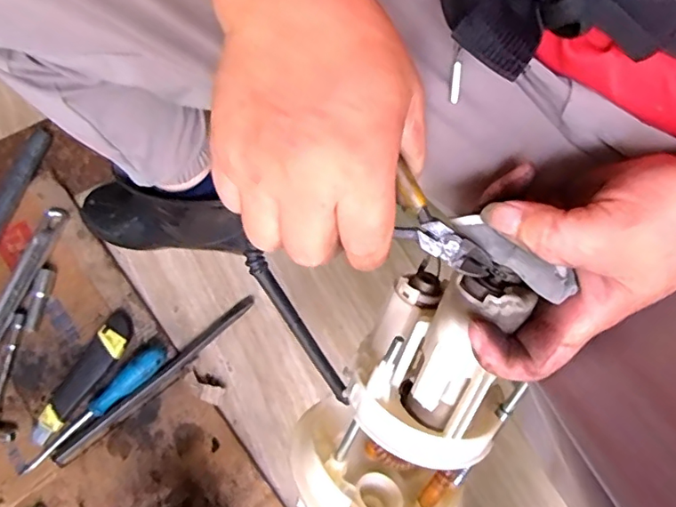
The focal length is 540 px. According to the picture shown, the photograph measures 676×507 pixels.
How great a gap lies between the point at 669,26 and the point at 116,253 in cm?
64.7

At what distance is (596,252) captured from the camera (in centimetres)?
22.8

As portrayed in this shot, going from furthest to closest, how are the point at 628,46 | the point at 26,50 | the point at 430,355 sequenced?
the point at 26,50 > the point at 430,355 > the point at 628,46

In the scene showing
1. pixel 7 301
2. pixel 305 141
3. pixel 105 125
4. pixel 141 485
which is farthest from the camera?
pixel 7 301

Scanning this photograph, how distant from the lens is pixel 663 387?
227 mm

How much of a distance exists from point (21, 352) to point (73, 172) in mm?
263

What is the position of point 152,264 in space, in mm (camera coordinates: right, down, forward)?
(-241, 14, 706)

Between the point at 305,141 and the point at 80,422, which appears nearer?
the point at 305,141

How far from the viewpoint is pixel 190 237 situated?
25.63 inches

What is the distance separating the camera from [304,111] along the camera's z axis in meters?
0.209

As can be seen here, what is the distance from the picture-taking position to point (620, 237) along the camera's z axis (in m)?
0.222

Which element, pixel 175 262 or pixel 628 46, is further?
pixel 175 262

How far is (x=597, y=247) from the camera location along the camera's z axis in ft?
0.743

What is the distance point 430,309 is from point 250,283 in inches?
16.28

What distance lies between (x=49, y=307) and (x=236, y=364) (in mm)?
254

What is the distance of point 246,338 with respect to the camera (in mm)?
654

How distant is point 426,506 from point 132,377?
40.4 cm

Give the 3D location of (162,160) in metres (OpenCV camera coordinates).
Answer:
(-0.161, -0.085, 0.500)

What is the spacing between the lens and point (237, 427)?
24.19 inches

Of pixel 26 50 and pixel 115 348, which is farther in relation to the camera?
pixel 115 348

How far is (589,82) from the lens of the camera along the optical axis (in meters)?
0.262

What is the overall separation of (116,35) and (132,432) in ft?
1.492

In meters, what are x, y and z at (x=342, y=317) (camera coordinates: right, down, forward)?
(0.006, 0.075, 0.638)
